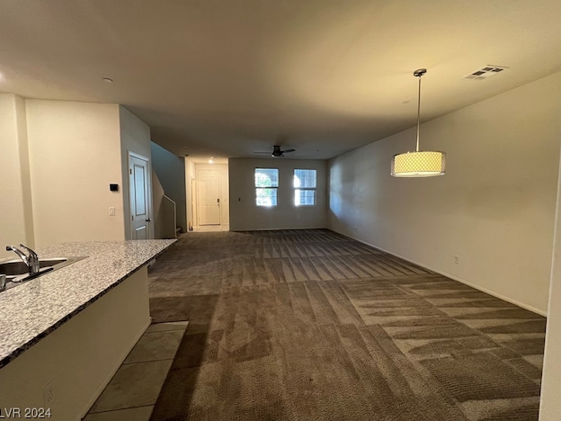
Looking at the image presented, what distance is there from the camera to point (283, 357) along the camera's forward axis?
1984 millimetres

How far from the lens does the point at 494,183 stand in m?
3.05

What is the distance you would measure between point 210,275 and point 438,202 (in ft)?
13.1

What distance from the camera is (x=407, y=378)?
1.76 m

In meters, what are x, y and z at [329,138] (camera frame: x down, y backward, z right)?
(-1.66, -5.50, 1.15)

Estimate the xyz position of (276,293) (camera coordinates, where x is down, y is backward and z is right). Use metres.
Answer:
(1.12, -3.19, -0.05)

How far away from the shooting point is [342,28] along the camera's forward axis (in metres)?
1.78

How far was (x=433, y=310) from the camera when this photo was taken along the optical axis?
8.94 feet

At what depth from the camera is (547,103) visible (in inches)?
98.6

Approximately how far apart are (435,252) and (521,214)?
1418mm

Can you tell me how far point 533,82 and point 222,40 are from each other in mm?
3357

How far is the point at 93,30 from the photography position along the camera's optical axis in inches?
71.4

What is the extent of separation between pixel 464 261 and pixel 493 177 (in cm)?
126

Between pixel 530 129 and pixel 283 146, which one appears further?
pixel 283 146

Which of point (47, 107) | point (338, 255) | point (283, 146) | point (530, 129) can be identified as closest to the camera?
point (530, 129)

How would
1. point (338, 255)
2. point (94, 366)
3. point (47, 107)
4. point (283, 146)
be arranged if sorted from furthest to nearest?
point (283, 146) → point (338, 255) → point (47, 107) → point (94, 366)

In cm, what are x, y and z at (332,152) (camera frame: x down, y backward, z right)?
(-178, -729, 160)

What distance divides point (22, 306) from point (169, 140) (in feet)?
17.2

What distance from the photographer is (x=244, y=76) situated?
251cm

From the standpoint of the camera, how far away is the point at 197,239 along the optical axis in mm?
6989

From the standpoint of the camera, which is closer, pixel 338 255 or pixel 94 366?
pixel 94 366

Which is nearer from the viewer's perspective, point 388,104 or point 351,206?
point 388,104

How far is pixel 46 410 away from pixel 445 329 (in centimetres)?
306
